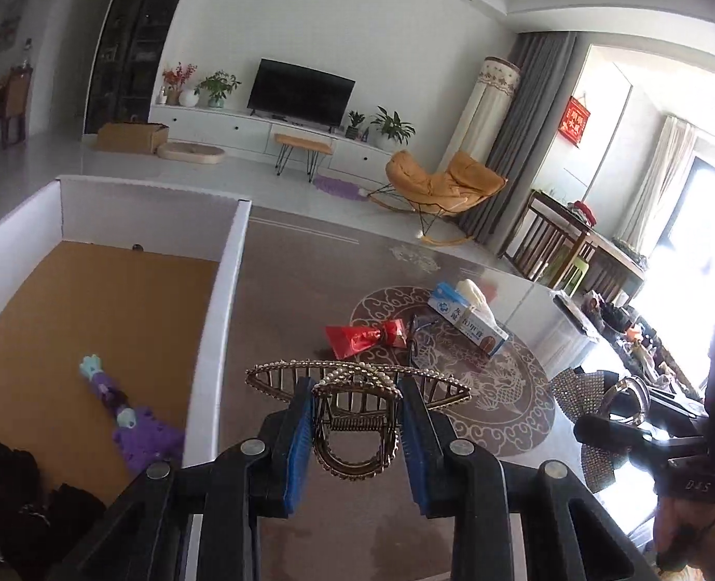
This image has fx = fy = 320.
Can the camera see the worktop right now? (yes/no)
yes
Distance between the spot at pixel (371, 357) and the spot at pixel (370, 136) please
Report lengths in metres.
Somewhere around 2.91 m.
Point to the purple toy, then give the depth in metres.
(128, 423), 0.19 m
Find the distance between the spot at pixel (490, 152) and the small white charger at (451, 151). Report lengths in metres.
I'd need a view that shows the small white charger, and this one doesn't.
